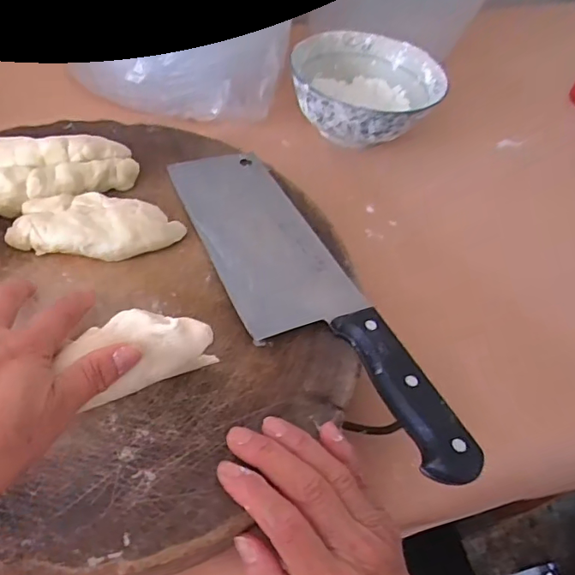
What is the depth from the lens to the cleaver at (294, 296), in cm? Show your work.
Opposite edges: (196, 159), (446, 485)
Real size parallel to the image plane ≈ 26.9 cm
Size in pixels = √((446 − 196)² + (485 − 159)²) = 411 px
Focal length ≈ 510 px
Depth = focal length × real size ÷ size in pixels = 510 × 26.9 ÷ 411 = 33.4 cm
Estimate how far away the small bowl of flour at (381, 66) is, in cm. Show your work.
Opposite edges: (294, 88), (448, 88)
Real size parallel to the image plane ≈ 15.5 cm
Size in pixels = 448 − 294 = 154 px
Depth = focal length × real size ÷ size in pixels = 510 × 15.5 ÷ 154 = 51.3 cm
